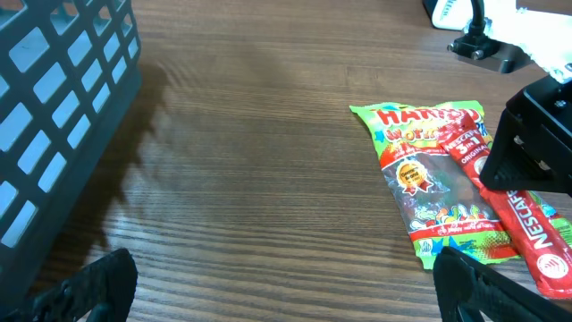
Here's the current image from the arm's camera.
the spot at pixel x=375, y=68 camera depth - 0.366 meters.
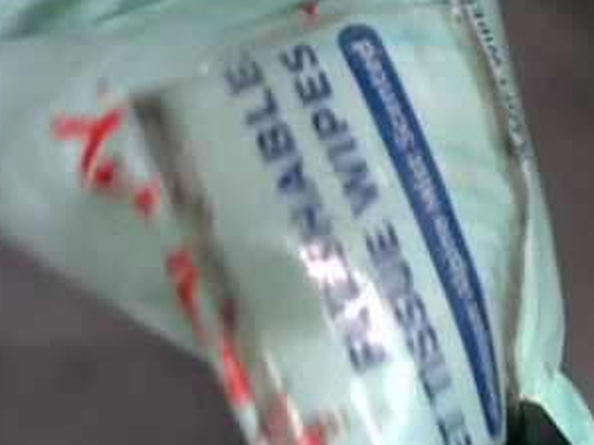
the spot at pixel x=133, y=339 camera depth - 0.114 meters.
